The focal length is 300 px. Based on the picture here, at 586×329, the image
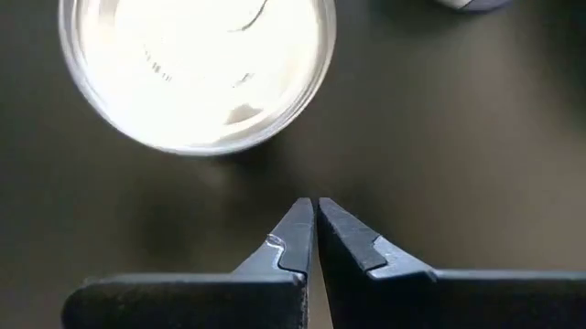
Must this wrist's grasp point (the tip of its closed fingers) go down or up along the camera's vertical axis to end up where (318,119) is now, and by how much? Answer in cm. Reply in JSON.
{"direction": "up", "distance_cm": 4.0}

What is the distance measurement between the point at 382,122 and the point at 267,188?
0.065m

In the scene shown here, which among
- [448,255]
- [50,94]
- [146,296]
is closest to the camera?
[146,296]

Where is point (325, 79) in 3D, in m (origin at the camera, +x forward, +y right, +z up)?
(0.142, 0.016, 0.041)

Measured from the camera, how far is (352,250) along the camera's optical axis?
0.222 ft

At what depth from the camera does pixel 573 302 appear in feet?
0.116

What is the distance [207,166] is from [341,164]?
63mm

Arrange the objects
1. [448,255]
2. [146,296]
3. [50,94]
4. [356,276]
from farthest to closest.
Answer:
[448,255] > [50,94] > [356,276] > [146,296]

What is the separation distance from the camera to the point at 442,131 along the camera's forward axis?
15.1 cm

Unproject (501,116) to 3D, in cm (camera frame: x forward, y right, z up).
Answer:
(15.6, 11.1, 2.6)

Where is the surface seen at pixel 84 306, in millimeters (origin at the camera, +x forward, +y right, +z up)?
(33, -23, -16)

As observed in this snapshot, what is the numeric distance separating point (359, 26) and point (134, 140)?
11.8cm

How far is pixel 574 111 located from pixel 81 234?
0.257 m

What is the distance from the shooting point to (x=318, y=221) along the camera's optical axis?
0.309 ft

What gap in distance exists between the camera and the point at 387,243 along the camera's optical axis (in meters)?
0.071

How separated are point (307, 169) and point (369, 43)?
69 millimetres

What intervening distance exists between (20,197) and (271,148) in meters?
0.108

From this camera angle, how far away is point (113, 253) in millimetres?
129

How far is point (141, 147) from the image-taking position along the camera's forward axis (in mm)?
130

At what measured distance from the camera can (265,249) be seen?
6.7cm

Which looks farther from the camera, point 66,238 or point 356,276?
point 66,238

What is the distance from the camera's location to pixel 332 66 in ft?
0.466

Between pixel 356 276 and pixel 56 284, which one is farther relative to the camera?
pixel 56 284

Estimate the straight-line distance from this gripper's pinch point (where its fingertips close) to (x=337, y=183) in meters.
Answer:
0.037

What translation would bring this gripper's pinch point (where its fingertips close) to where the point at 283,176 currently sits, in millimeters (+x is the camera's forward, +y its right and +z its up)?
(30, -14, 13)

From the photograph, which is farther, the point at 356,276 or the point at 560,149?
the point at 560,149

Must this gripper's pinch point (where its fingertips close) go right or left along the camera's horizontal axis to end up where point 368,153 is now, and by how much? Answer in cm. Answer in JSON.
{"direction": "right", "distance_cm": 2.7}
